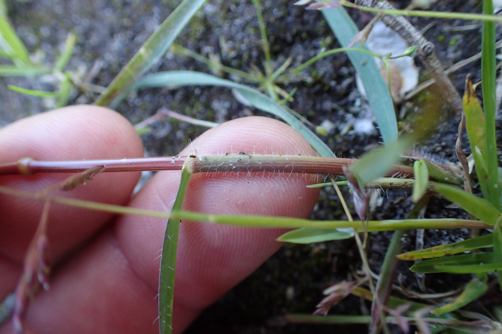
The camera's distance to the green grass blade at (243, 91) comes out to 60 mm.
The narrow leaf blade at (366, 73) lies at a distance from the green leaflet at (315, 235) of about 23 mm.
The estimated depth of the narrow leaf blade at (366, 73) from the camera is 55 mm.
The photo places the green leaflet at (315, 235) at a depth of 46 mm.
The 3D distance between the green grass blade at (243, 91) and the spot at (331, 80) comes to 16 mm.
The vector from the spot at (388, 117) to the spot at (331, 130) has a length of 15 mm.
